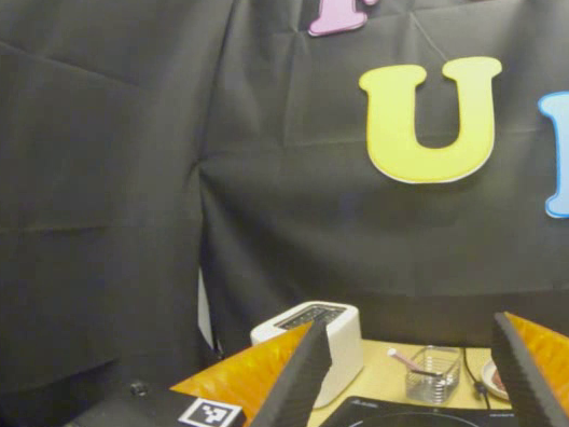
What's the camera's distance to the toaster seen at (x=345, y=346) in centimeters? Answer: 60.7 centimeters or so.
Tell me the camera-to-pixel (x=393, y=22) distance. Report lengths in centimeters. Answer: Depth: 77.4 centimeters.
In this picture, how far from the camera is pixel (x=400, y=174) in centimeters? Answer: Pixel (x=400, y=174) sits about 74.2 centimeters away.
